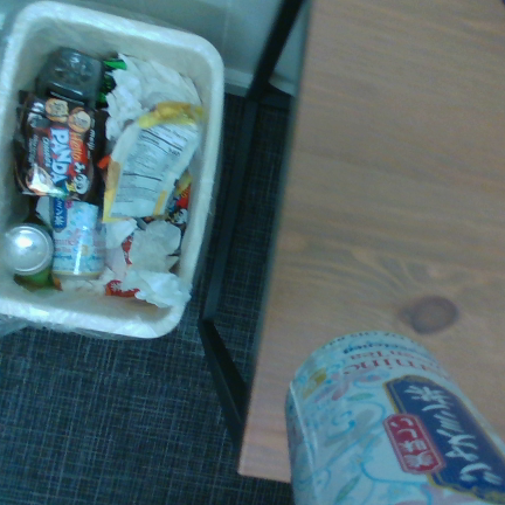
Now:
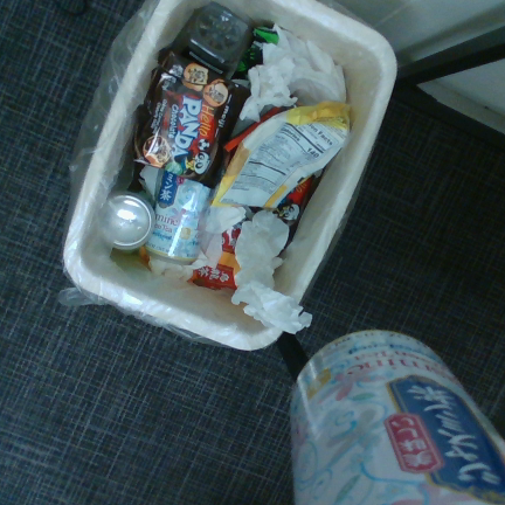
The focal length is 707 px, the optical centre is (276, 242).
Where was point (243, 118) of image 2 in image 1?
[110, 137]
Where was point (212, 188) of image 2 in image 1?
[99, 206]
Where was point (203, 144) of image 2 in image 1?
[79, 166]
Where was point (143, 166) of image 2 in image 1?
[35, 200]
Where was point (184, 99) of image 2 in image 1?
[52, 131]
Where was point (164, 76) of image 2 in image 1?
[30, 115]
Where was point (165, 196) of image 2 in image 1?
[58, 222]
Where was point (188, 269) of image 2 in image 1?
[99, 285]
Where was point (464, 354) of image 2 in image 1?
hidden
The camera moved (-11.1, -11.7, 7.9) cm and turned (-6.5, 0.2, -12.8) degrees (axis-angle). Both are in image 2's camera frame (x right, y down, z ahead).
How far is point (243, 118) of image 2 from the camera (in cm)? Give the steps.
Same point in image 1: (110, 137)
Lens distortion: small
Corrected for the turn = (110, 137) rotated by (6.5, -0.2, 12.8) degrees = (140, 18)
Shift in x = 140 - 243 = -103 px
Pixels from centre = 140 - 276 = -136 px
Depth = (focal length * move right - pixels from centre * move ahead) / shift = (707 * (-11.1) - (-136) * 7.9) / (-103) = (-7847.7 - (-1074.4)) / (-103) = -6773.3 / (-103) = 65.8 cm
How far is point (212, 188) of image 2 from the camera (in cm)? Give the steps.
Same point in image 1: (99, 206)
Lens distortion: small
Corrected for the turn = (99, 206) rotated by (6.5, -0.2, 12.8) degrees = (115, 86)
Shift in y = 86 - 188 = -102 px
Pixels from centre = 86 - 242 = -156 px
Depth = (focal length * move down - pixels from centre * move ahead) / shift = (707 * (-11.7) - (-156) * 7.9) / (-102) = (-8271.9 - (-1232.4)) / (-102) = -7039.5 / (-102) = 69.0 cm
